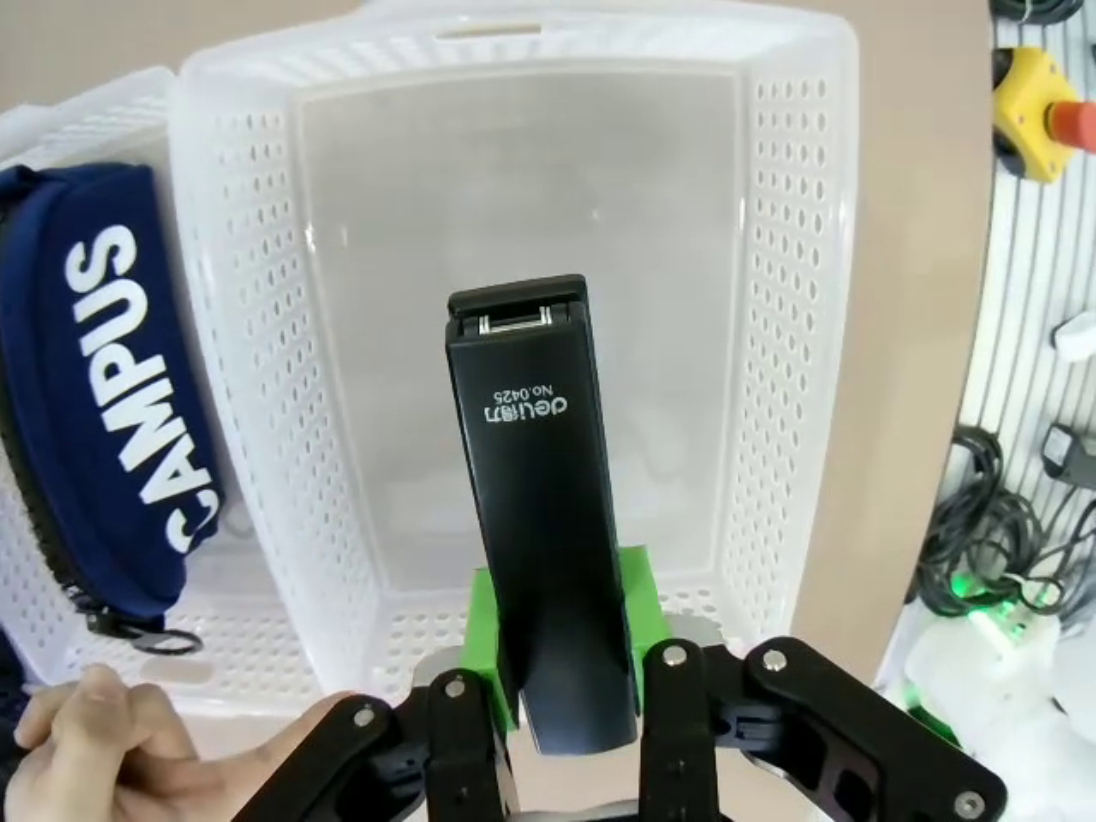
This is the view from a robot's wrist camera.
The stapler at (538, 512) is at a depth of 4.8 in.
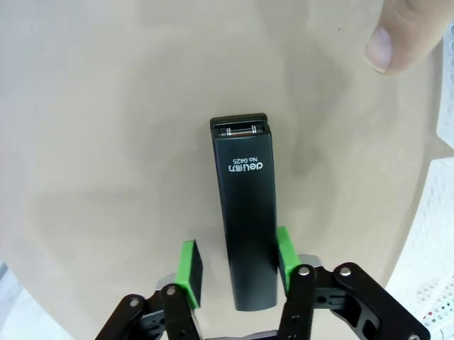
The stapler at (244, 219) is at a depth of 5.0 in.
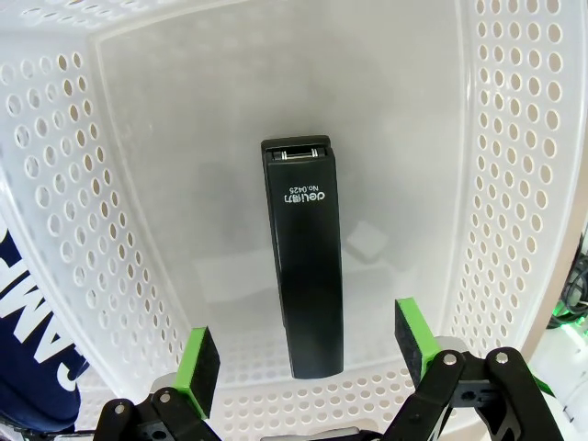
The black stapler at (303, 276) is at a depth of 5.5 in.
